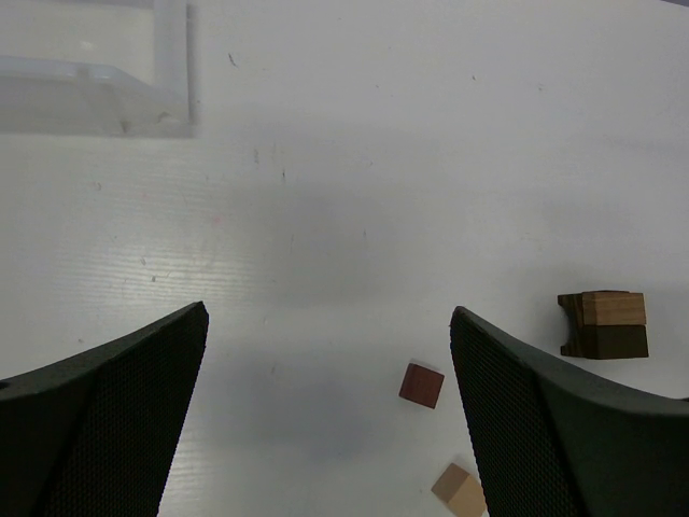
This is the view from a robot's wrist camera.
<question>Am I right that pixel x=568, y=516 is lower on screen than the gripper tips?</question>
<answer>yes</answer>
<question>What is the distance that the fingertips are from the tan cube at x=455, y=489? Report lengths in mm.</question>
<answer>265 mm</answer>
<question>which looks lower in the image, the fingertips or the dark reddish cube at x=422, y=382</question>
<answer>the dark reddish cube at x=422, y=382</answer>
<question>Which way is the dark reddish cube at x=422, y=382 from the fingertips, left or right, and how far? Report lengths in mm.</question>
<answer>71 mm to the right</answer>
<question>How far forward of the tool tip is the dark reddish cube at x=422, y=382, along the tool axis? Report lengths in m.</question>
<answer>0.065 m</answer>
